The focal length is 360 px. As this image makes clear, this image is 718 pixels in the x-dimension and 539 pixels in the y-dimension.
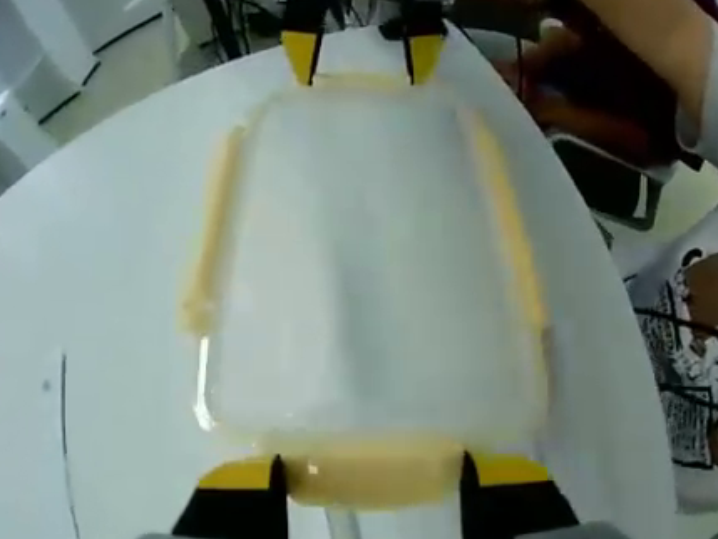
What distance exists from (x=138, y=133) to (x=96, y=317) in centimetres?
29.8

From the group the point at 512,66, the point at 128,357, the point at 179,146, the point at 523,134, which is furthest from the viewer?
the point at 512,66

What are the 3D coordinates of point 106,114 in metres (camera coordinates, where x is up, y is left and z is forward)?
(1.323, 2.098, 2.172)

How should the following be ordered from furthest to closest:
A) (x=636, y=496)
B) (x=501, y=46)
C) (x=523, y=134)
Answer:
(x=501, y=46), (x=523, y=134), (x=636, y=496)

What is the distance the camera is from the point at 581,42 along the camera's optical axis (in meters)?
0.509

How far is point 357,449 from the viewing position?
0.106m

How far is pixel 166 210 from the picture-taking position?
13.73 inches

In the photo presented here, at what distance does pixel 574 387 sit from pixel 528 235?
0.131 m

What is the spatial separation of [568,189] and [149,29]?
4860 millimetres

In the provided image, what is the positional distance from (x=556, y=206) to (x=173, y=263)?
1.203ft

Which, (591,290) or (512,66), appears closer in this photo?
(591,290)

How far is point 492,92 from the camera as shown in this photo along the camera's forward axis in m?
0.358

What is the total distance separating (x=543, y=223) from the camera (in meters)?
0.277

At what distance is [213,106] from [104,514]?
1.665ft

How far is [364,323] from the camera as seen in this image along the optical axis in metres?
0.209

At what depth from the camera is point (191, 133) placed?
1.324 feet

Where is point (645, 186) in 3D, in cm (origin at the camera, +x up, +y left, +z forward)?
(21.1, -67.3, 61.7)

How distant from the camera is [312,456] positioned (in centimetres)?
10.2

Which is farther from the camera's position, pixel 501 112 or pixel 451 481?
pixel 501 112

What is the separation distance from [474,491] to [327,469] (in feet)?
0.158

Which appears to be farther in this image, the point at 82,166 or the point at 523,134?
the point at 82,166

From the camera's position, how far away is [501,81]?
369 millimetres

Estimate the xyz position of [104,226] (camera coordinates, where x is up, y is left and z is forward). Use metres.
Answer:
(0.059, 0.322, 0.361)
